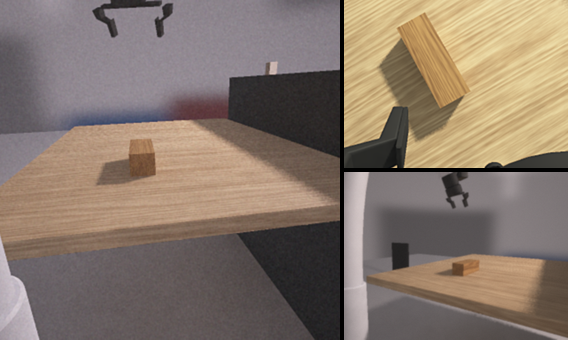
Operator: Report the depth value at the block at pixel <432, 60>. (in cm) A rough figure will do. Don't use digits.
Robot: thirty-three centimetres
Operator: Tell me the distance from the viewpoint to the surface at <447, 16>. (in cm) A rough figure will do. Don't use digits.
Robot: thirty-nine centimetres
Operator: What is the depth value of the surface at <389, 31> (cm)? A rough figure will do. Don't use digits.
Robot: thirty-eight centimetres
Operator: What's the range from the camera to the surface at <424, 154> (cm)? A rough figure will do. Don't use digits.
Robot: thirty-eight centimetres
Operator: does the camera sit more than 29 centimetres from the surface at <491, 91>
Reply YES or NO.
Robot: YES
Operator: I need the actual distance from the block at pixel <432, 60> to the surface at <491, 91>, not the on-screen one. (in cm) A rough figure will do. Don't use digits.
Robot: thirteen centimetres
